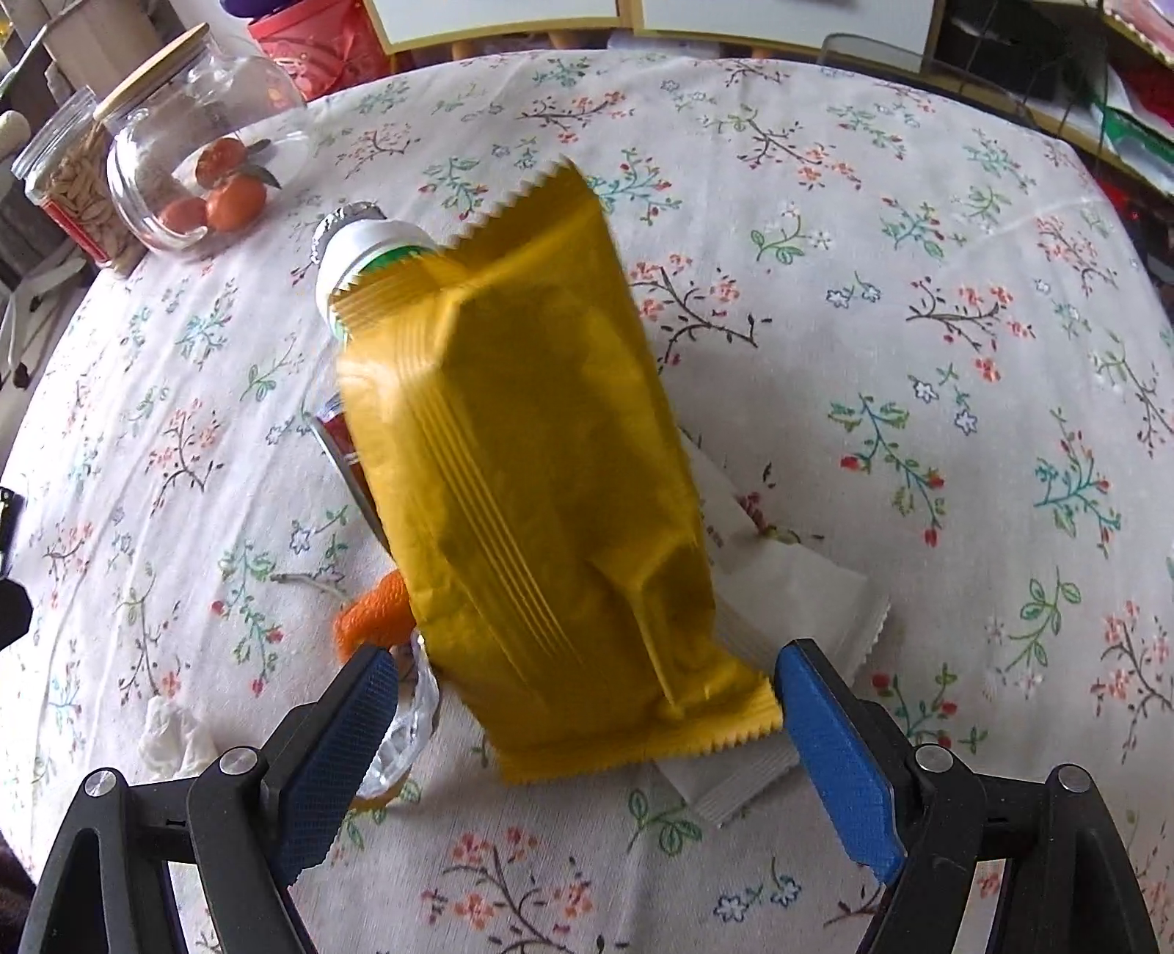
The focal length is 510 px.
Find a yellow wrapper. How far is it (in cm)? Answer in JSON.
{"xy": [511, 425], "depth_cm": 7.8}
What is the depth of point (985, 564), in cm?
12.2
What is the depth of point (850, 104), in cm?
22.4
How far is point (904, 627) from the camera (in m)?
0.121
